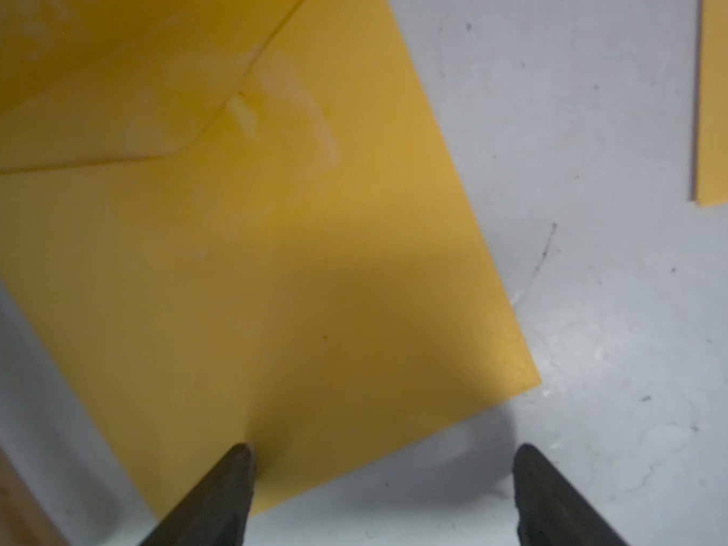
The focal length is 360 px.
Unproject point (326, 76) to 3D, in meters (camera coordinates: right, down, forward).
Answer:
(-0.008, -0.041, 0.080)

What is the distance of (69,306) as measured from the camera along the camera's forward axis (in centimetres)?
9.4

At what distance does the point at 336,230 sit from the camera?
87 millimetres

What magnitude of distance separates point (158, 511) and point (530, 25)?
0.149m

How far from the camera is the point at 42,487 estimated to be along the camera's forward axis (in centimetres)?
10.6

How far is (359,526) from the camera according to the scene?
105 millimetres

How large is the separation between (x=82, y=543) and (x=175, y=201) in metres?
0.096

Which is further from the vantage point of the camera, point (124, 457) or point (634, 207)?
point (124, 457)

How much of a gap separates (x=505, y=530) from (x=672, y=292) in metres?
0.076

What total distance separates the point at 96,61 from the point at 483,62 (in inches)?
3.36

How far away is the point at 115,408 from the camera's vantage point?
0.100 m

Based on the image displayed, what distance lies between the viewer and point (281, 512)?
0.105 m

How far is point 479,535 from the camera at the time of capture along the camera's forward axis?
10.4 cm

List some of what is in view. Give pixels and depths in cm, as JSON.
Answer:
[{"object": "envelope", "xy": [215, 251], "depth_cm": 9.0}]

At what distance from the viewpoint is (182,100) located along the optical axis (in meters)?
0.083

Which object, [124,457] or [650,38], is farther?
[124,457]

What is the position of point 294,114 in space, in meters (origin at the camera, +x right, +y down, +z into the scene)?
(-0.016, -0.034, 0.082)
